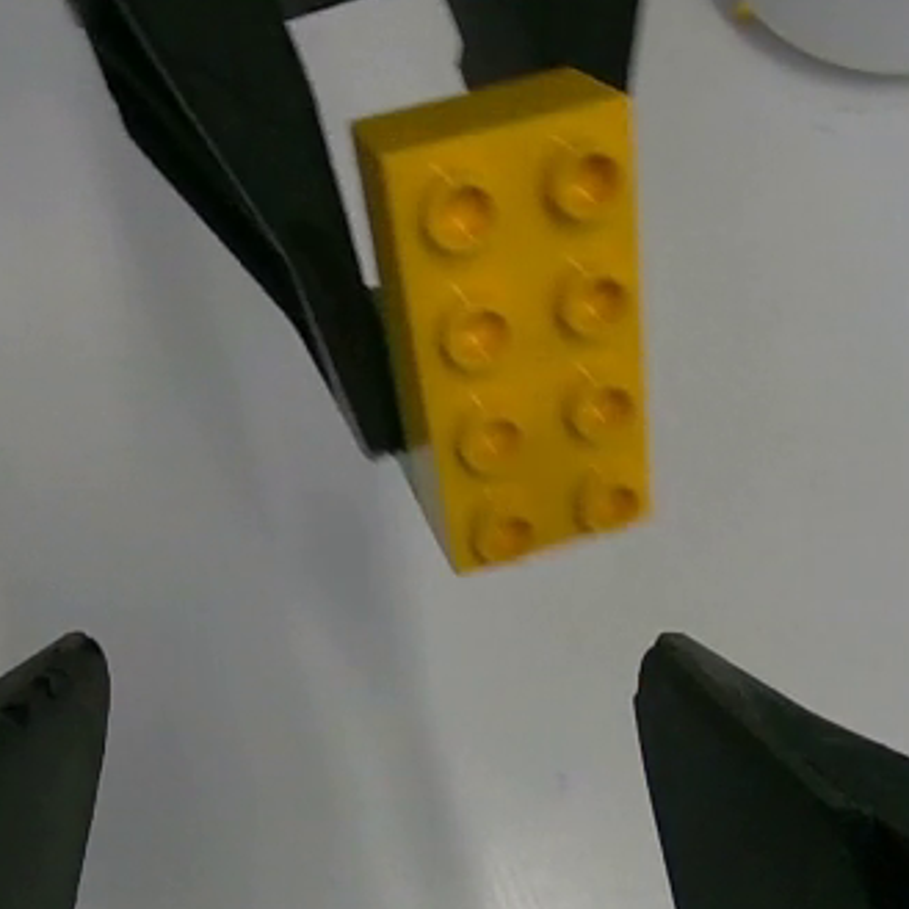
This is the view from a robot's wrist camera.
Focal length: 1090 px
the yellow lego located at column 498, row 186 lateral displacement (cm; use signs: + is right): 1.6
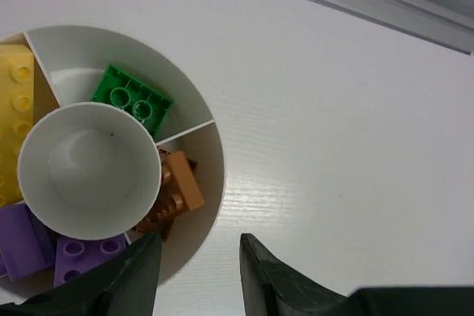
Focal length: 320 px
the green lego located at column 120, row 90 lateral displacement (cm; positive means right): -5.4
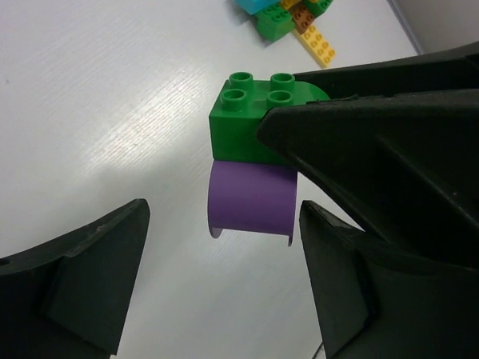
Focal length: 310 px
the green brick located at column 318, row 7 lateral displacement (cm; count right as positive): 12.4
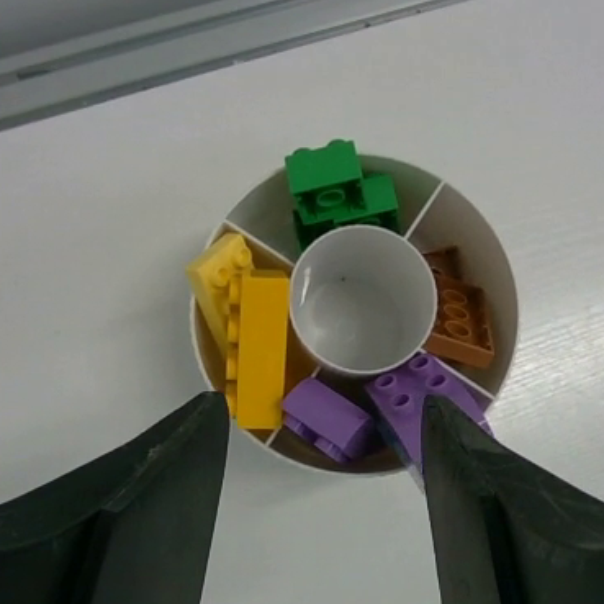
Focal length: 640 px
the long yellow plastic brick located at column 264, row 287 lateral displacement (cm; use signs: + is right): -2.7
